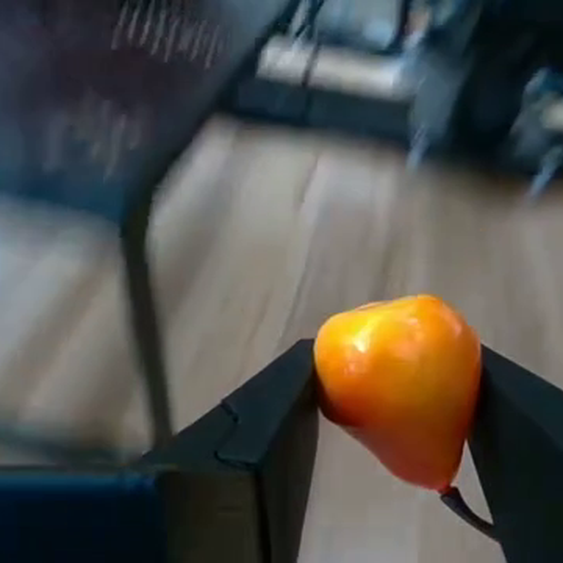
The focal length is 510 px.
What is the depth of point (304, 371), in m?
0.090
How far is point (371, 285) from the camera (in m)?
0.312
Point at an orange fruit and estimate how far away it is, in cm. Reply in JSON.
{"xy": [399, 383], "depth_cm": 8.3}
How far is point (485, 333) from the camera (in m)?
0.295
